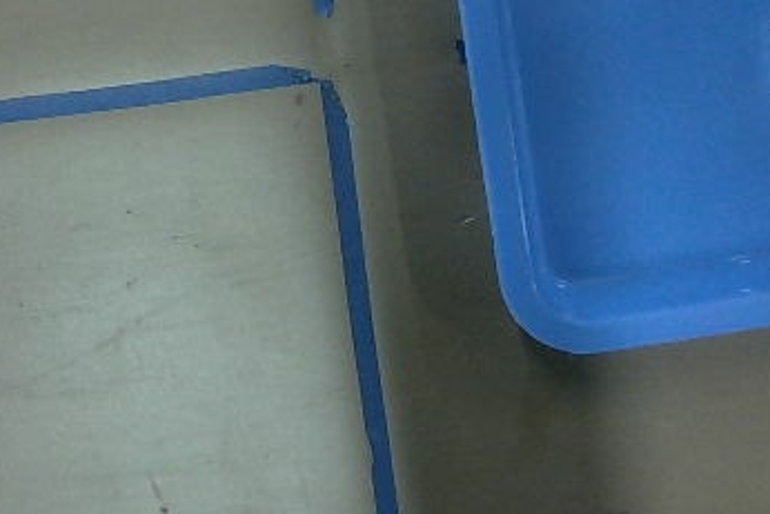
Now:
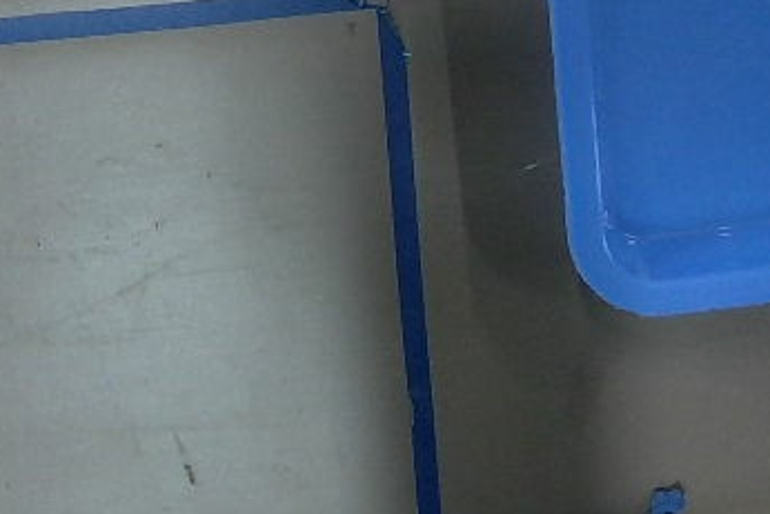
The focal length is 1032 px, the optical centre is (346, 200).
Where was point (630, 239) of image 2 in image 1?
[560, 283]
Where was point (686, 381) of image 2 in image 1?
[625, 416]
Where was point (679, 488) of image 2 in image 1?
out of view
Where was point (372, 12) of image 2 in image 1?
[316, 85]
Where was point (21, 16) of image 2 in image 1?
[2, 100]
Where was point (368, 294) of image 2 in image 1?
[324, 343]
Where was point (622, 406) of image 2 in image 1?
[566, 441]
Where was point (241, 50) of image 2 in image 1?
[200, 123]
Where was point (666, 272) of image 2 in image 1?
[593, 312]
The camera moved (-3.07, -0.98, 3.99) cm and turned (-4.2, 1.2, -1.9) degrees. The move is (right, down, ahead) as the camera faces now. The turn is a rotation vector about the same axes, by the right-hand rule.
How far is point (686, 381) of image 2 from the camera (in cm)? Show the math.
In image 1: (625, 416)
Lens distortion: small
Without the rotation = (625, 416) rotated by (4.2, -1.2, 1.9) degrees = (593, 346)
Parallax in x = 593 - 686 = -93 px
Pixels from centre = 593 - 346 = 247 px
Depth = (focal length · move right - pixels from centre · move ahead) / parallax = (1032 · (-3.07) - 247 · 3.99) / (-93) = (-3168.24 - 985.53) / (-93) = -4153.77 / (-93) = 44.7 cm
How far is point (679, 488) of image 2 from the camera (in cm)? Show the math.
In image 1: out of view, so can't triangulate
Depth by eye ≈ 45.3 cm
